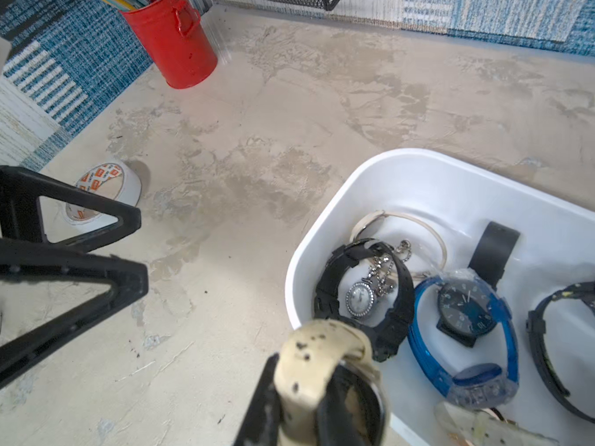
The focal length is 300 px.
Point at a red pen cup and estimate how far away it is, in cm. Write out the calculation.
Location: (165, 24)
Opposite edges: (145, 48), (198, 14)
Span in pixels = sqrt((198 - 145)^2 + (48 - 14)^2) = 63 px
Physical span: about 9.0 cm
Depth = focal length * physical span / span in pixels = 300 * 9.0 / 63 = 42.9 cm
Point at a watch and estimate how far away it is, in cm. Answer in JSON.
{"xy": [388, 333], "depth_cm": 19.6}
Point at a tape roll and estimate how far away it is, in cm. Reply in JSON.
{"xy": [112, 181], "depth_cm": 39.7}
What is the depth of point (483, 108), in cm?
32.3
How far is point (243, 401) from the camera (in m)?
0.240
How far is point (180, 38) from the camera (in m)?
0.424
